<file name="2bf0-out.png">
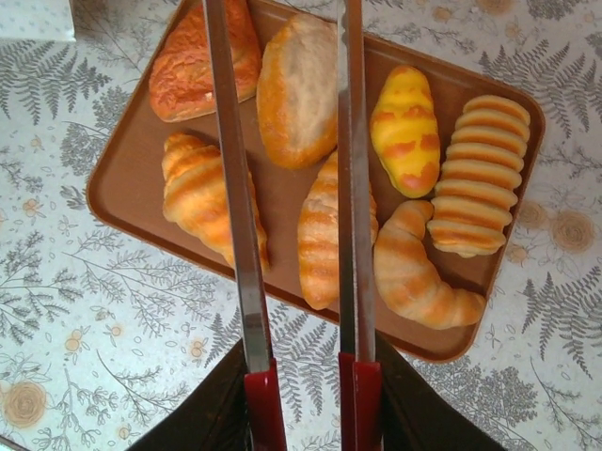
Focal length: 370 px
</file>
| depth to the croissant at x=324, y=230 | 293 millimetres |
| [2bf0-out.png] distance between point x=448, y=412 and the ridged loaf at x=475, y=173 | 288 millimetres |
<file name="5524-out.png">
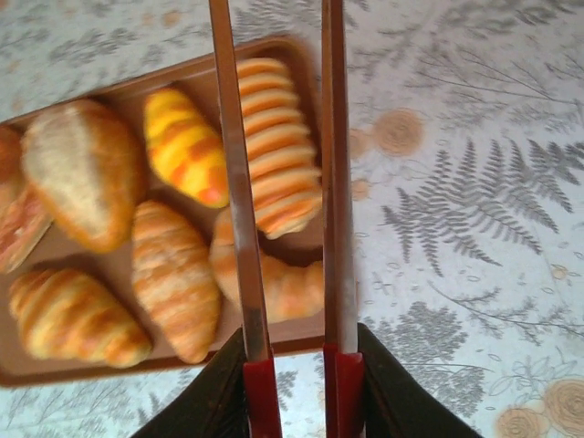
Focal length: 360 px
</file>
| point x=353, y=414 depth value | 74 millimetres |
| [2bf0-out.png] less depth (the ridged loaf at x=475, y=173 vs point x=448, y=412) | point x=448, y=412 |
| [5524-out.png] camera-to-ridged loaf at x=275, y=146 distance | 269 millimetres |
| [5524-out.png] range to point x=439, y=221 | 278 millimetres |
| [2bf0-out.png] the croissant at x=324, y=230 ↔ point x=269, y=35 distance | 220 millimetres |
